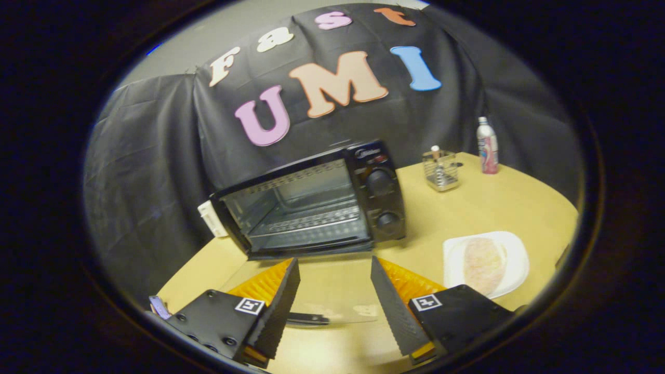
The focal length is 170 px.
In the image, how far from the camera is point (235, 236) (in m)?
0.293

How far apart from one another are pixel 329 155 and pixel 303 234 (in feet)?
0.655

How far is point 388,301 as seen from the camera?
0.275 ft

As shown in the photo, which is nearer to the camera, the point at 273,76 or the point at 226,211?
the point at 226,211

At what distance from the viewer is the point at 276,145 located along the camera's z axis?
2.428 feet

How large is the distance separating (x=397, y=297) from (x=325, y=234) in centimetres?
25.1

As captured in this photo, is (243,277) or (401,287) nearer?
(401,287)

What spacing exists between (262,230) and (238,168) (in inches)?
25.61

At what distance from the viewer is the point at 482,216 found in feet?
0.807

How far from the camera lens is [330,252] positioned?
27.6 centimetres

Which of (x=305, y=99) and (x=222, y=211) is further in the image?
(x=305, y=99)

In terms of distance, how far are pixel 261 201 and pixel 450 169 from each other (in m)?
0.489

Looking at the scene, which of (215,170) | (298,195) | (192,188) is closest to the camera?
(298,195)

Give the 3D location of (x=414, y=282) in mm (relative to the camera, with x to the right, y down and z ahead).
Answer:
(51, 67, 90)

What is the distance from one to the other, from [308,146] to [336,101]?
0.848ft

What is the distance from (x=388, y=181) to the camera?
0.708 feet

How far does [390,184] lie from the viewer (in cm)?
21.8

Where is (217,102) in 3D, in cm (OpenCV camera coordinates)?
(-70.2, -62.0, 66.7)

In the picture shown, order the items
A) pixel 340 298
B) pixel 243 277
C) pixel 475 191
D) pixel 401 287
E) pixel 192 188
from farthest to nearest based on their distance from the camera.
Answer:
pixel 192 188 > pixel 475 191 > pixel 243 277 > pixel 340 298 > pixel 401 287

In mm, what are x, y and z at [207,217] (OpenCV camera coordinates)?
(-483, 100, 492)

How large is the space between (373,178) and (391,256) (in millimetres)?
152

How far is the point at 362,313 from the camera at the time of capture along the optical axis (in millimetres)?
166

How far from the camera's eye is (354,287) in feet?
0.706
